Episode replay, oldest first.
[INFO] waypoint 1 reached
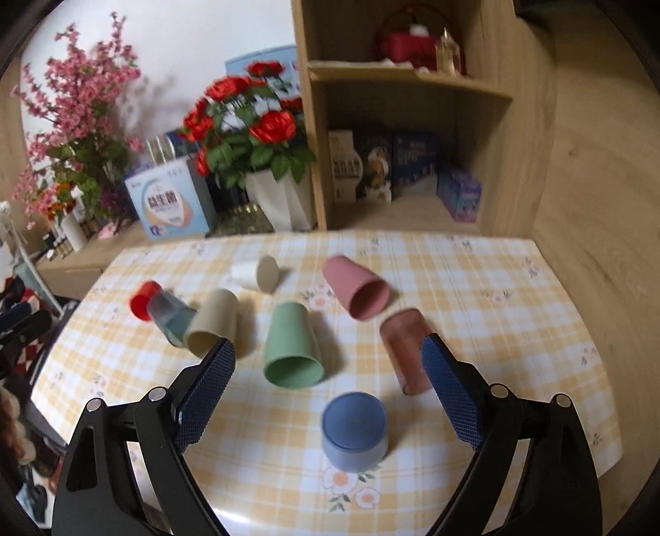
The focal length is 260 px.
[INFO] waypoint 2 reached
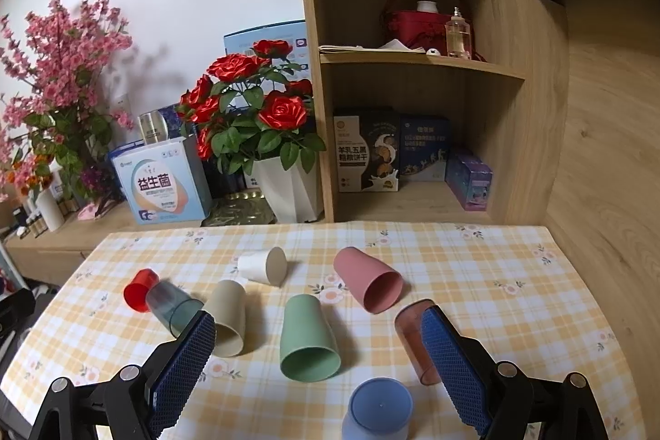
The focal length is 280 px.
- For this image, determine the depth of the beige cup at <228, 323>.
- 335 millimetres
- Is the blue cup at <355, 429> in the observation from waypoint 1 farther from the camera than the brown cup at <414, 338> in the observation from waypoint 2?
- no
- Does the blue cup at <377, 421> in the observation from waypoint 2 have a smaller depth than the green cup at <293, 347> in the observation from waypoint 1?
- yes
